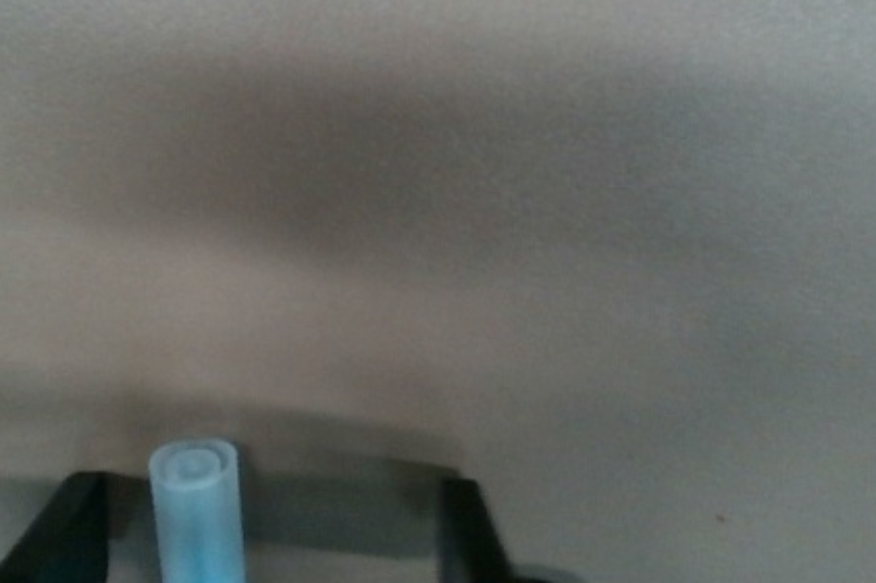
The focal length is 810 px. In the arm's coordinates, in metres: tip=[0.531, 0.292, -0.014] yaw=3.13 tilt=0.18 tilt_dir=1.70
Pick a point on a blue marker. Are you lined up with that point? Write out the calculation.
Blue marker: at (192, 471)
Where the gripper would land: (280, 517)
Gap right in the picture: about -0.014 m
Gap up in the picture: about 0.021 m
Picture right, in the arm's axes = (cos(yaw), sin(yaw)) = (cos(3.13), sin(3.13)) = (-1.000, 0.012)
Picture up, in the arm's axes = (-sin(yaw), cos(yaw)) = (-0.012, -1.000)
Move = gap right * picture right + gap up * picture up = -0.014 * (-1.000, 0.012) + 0.021 * (-0.012, -1.000) = (0.014, -0.021) m
Target = tip + move = (0.531, 0.292) + (0.014, -0.021) = (0.545, 0.271) m
Distance to move = sqrt(0.014^2 + (-0.021)^2) = 0.025 m
Lined up (within 0.02 m)? 0.025 >= 0.02, so no
